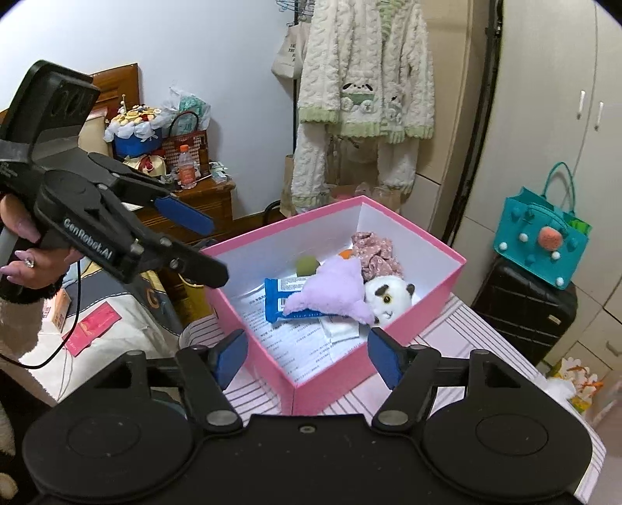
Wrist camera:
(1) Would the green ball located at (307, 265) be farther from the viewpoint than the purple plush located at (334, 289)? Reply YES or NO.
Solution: YES.
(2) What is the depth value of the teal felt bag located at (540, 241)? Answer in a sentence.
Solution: The teal felt bag located at (540, 241) lies at roughly 24.8 inches from the camera.
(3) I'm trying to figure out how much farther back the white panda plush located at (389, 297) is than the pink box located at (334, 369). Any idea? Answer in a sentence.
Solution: The white panda plush located at (389, 297) sits deeper in the scene than the pink box located at (334, 369), by 4.3 inches.
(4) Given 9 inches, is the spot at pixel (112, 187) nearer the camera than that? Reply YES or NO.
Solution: YES.
